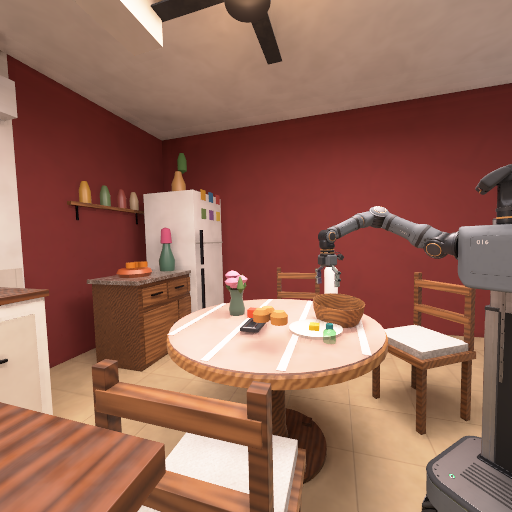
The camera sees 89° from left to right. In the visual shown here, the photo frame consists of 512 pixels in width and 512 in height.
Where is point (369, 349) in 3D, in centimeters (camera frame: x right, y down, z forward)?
(49.4, 40.7, 112.2)

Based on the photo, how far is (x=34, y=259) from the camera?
8.147ft

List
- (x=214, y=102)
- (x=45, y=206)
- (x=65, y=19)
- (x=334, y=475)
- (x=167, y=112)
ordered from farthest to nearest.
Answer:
(x=167, y=112)
(x=214, y=102)
(x=45, y=206)
(x=65, y=19)
(x=334, y=475)

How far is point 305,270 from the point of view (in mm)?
3726

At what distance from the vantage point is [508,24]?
2.09 metres

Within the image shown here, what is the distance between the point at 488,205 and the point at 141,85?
417.8 centimetres

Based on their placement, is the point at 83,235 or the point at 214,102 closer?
the point at 83,235

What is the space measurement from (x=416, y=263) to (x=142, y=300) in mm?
3274

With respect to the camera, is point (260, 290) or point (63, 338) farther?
point (260, 290)

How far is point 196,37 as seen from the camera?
7.053 ft

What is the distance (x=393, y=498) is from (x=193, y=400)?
1.34m

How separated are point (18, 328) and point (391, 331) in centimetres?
254.8

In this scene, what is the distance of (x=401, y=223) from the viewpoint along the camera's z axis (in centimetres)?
121.0

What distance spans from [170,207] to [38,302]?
6.191 ft

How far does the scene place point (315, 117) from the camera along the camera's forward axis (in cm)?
354.9

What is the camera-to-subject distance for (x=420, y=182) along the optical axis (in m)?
3.23

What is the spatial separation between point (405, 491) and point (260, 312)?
1.15m

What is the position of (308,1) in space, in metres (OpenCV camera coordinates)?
(0.377, -1.826, 1.848)

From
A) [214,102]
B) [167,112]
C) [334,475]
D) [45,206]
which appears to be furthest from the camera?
[167,112]

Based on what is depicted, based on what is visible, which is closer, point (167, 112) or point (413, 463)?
point (413, 463)

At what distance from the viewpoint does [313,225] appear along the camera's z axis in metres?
3.65

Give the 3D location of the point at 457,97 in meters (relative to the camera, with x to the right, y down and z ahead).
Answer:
(2.392, -1.881, 3.057)

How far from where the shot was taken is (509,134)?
293.5 centimetres
